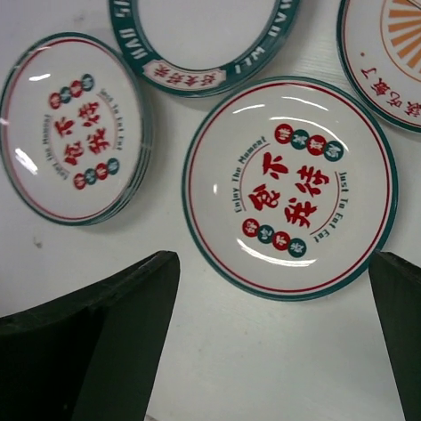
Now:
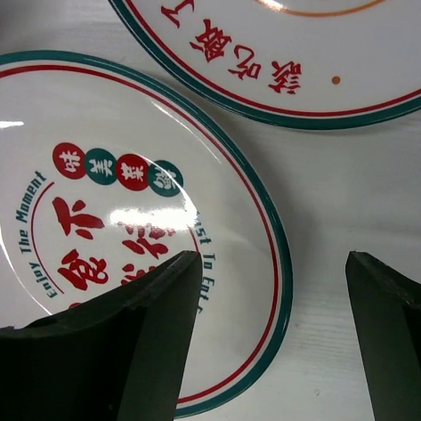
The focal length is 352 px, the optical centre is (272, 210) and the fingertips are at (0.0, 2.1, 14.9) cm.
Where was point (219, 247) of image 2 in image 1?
[352, 196]
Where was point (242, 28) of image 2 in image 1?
[396, 84]
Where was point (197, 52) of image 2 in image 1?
[373, 90]
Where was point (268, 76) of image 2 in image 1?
[404, 107]
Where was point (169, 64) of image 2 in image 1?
[360, 93]
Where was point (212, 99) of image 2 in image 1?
[376, 111]
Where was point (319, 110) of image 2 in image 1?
out of view
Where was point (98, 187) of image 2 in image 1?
[293, 150]
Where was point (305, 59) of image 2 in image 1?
out of view
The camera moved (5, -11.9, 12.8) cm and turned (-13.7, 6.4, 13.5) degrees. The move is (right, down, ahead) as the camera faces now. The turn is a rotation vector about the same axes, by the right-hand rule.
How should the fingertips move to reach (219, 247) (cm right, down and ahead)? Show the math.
Match in image 1: (352, 196)
Lens distortion: small
With the camera's turn undone = (352, 196) rotated by (13.7, -6.4, -13.5) degrees = (299, 97)
Parallax in y = 97 - 247 = -150 px
Pixels from centre = 97 - 210 = -113 px
Depth = (focal length * move down - pixels from centre * move ahead) / parallax = (352 * (-11.9) - (-113) * 12.8) / (-150) = (-4188.8 - (-1446.4)) / (-150) = -2742.4 / (-150) = 18.3 cm
Right of the camera = (x - centre x) * depth / focal length = (219 - 272) * 18.3 / 352 = -2.8 cm
Down from the camera = (y - centre y) * depth / focal length = (247 - 210) * 18.3 / 352 = 1.9 cm
From the fingertips = (right, down, depth) - fingertips = (-2.8, 1.9, 18.3) - (0.0, 2.1, 14.9) = (-2.8, -0.2, 3.4) cm
Is that point where the fingertips would close? no
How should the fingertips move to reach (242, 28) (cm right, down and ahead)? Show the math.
Match in image 1: (396, 84)
Lens distortion: small
With the camera's turn undone = (396, 84) rotated by (13.7, -6.4, -13.5) degrees = (321, -41)
Parallax in x = 321 - 242 = 79 px
Pixels from centre = 321 - 272 = 49 px
Depth = (focal length * move right - pixels from centre * move ahead) / parallax = (352 * 5 - 49 * 12.8) / 79 = (1760 - 627.2) / 79 = 1132.8 / 79 = 14.3 cm
Right of the camera = (x - centre x) * depth / focal length = (242 - 272) * 14.3 / 352 = -1.2 cm
Down from the camera = (y - centre y) * depth / focal length = (28 - 210) * 14.3 / 352 = -7.4 cm
From the fingertips = (right, down, depth) - fingertips = (-1.2, -7.4, 14.3) - (0.0, 2.1, 14.9) = (-1.2, -9.5, -0.6) cm
Is that point where the fingertips would close? no
